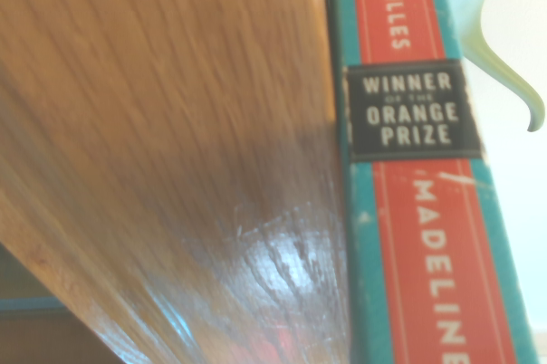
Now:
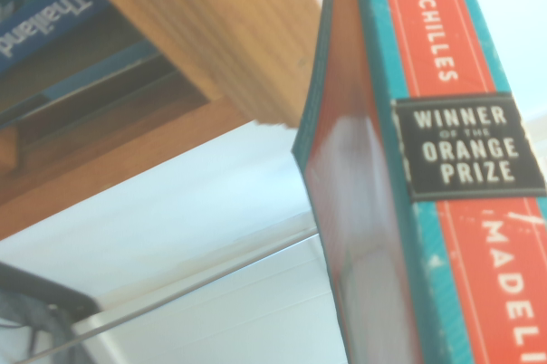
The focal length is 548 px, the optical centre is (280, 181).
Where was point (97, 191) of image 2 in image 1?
out of view
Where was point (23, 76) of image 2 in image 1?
out of view
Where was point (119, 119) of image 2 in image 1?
[42, 338]
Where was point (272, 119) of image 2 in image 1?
out of view
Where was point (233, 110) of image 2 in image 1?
out of view
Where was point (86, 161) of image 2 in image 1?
out of view
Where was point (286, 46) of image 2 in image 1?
out of view
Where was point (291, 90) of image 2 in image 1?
out of view
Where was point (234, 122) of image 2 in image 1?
out of view
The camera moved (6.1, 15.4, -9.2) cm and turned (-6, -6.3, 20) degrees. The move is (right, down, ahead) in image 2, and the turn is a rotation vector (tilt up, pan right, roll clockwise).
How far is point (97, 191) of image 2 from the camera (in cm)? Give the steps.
Match in image 1: out of view, so can't triangulate
Depth by eye ≈ 44.5 cm
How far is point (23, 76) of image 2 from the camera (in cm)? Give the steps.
Match in image 1: out of view, so can't triangulate
Depth by eye ≈ 43.4 cm
